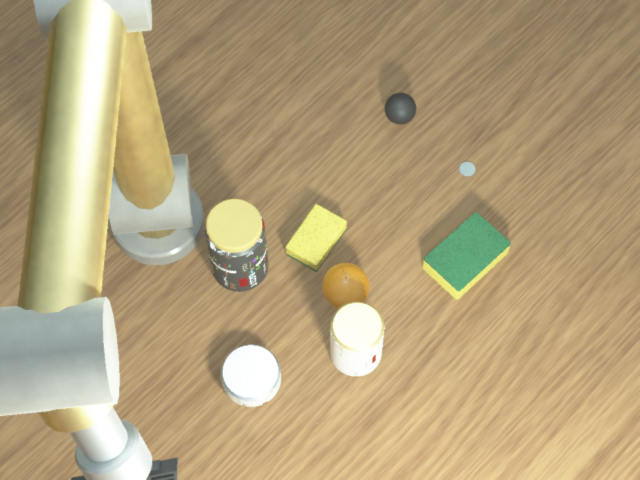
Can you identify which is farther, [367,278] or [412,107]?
[412,107]

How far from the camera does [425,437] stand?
183.5 cm

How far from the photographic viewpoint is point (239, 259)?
1820 millimetres

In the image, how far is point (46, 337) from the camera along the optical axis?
1.24 metres

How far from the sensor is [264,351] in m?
1.85

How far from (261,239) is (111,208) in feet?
0.71

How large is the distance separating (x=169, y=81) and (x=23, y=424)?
596 mm

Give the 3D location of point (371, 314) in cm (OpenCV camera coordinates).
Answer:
(7.1, 10.3, 179.6)

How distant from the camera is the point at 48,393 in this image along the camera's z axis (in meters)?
1.25

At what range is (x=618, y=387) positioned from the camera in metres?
1.86

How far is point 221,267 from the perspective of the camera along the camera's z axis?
1.86 m

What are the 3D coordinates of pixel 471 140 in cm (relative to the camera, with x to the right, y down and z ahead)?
(23.7, -15.5, 203.7)

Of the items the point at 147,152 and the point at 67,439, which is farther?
the point at 67,439

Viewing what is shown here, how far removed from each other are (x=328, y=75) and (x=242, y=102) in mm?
145

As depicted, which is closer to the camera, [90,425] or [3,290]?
[90,425]

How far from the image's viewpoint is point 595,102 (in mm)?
2065

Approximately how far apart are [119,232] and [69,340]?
64.5 cm

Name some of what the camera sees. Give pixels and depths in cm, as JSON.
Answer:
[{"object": "can", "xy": [250, 375], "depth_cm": 183.8}, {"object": "ball", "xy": [400, 108], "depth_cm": 200.9}]
